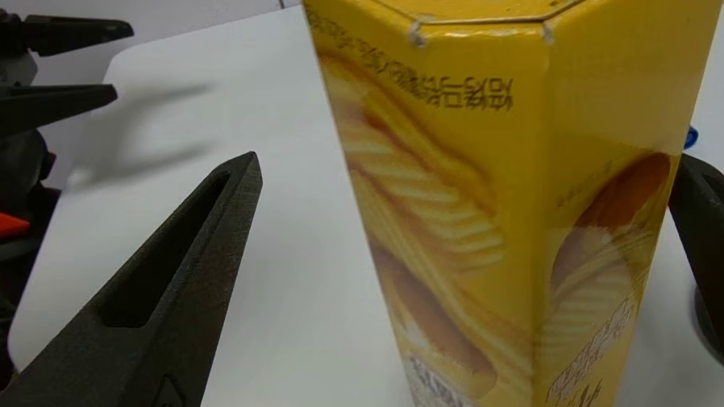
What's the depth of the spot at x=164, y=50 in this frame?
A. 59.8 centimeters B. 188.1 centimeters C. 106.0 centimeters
A. 59.8 centimeters
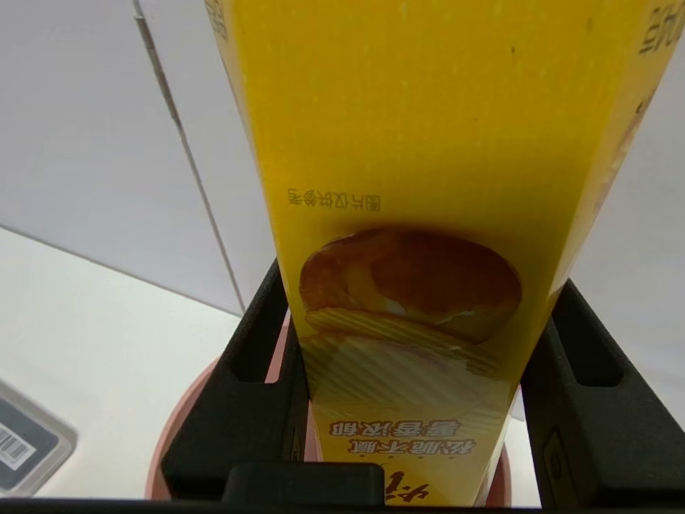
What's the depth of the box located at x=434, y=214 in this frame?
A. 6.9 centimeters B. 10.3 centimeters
A. 6.9 centimeters
